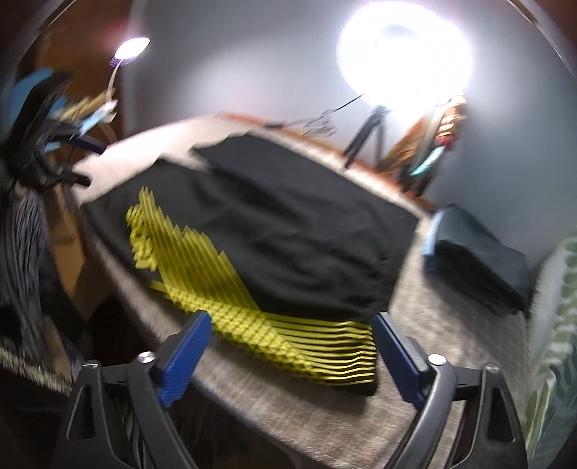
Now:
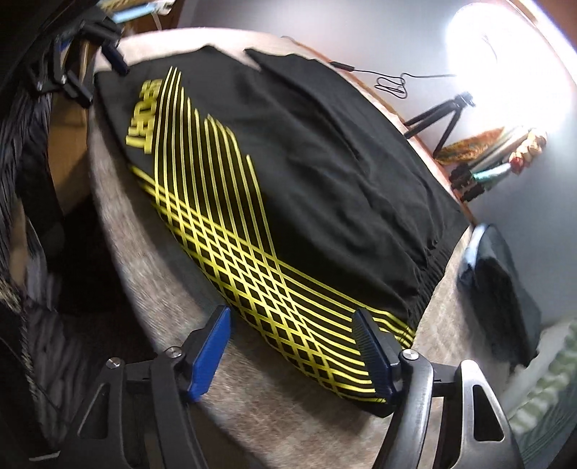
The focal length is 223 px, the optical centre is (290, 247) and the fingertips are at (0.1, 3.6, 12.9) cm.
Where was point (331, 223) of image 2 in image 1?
[288, 277]
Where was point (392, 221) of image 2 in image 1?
[340, 254]
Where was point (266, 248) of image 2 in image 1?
[252, 307]
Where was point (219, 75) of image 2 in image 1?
[179, 186]
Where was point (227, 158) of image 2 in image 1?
[210, 257]
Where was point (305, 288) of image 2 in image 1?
[284, 323]
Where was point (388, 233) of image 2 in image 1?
[337, 266]
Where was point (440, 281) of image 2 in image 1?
[398, 280]
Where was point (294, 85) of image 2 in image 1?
[236, 175]
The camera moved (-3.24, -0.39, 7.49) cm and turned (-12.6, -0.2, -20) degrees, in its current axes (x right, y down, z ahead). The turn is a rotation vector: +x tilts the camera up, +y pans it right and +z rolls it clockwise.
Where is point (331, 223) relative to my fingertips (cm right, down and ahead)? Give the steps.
Same point in image 1: (288, 277)
Lens distortion: small
Corrected for the turn = (288, 277) rotated by (12.6, 0.2, 20) degrees = (287, 226)
Disparity in x = 287 − 331 = -44 px
Pixels from centre = 287 − 290 = -3 px
Depth = (focal length × move right − pixels from centre × move ahead) / disparity = (223 × (-3.24) − (-3) × 7.49) / (-44) = (-722.52 − (-22.47)) / (-44) = -700.05 / (-44) = 15.9 cm
Right of the camera = (x − centre x) × depth / focal length = (331 − 290) × 15.9 / 223 = 2.9 cm
Down from the camera = (y − centre y) × depth / focal length = (223 − 247) × 15.9 / 223 = -1.7 cm
Offset = (right, down, depth) − fingertips = (2.9, -1.7, 15.9) − (0.1, 3.6, 12.9) = (2.8, -5.3, 3.0) cm
Would closing now pinch that exact spot? no
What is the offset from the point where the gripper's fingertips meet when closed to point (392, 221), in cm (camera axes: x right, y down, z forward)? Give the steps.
Same point in image 1: (340, 254)
Lens distortion: too large to triangulate
Depth ≈ 19.3 cm
Right of the camera ≈ 9.6 cm
Down from the camera ≈ -2.4 cm
Offset = (right, down, depth) − fingertips = (9.6, -2.4, 19.3) − (0.1, 3.6, 12.9) = (9.5, -6.0, 6.4) cm
Would closing now pinch that exact spot? no
